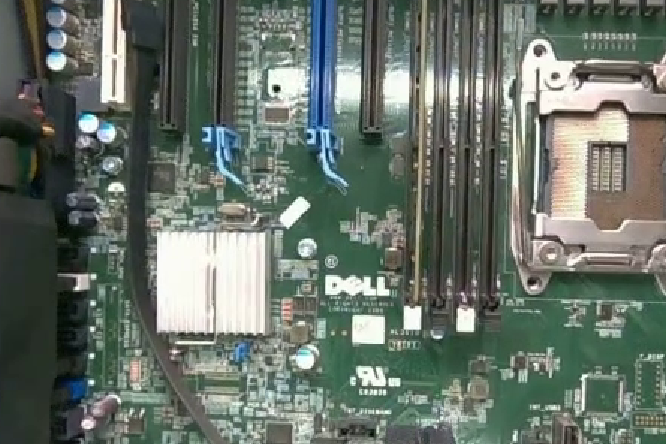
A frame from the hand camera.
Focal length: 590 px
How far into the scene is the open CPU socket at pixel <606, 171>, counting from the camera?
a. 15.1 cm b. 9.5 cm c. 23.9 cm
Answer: c
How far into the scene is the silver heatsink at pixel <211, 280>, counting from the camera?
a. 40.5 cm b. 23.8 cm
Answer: b
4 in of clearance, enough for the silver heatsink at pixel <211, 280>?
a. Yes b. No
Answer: a
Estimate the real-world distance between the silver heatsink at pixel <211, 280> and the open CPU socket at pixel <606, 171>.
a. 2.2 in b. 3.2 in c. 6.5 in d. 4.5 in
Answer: c
